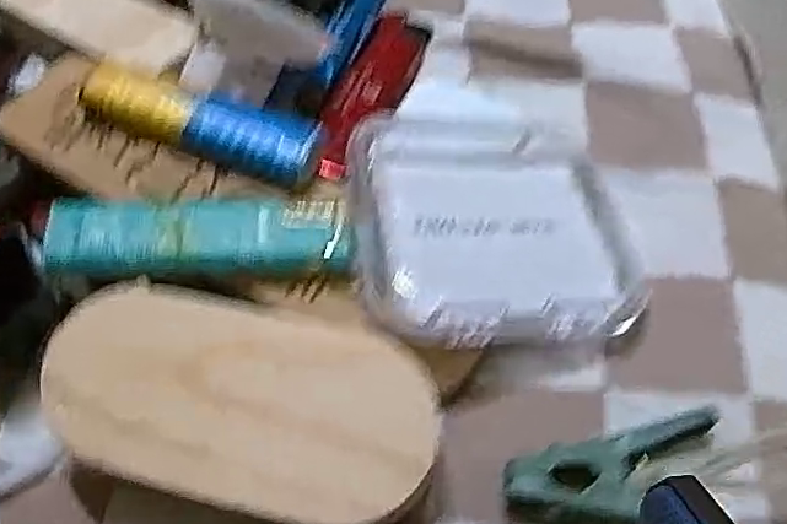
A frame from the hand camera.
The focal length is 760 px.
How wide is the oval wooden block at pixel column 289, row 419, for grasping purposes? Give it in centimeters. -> Around 4.4 cm across.
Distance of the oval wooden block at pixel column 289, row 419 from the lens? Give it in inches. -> Maybe 6.1 in.
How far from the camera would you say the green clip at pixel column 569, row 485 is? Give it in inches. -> Approximately 6.2 in.
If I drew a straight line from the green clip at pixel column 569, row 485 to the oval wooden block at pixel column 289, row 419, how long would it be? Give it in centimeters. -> I'd say 6.4 cm.
